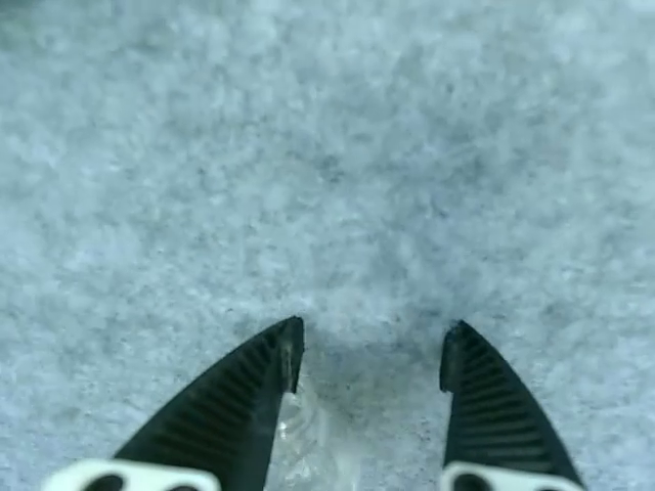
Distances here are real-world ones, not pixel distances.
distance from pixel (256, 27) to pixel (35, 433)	17.4 cm
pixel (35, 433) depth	17.4 cm
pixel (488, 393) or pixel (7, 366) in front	pixel (488, 393)
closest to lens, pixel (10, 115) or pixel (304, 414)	pixel (10, 115)
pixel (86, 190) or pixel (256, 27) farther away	pixel (86, 190)
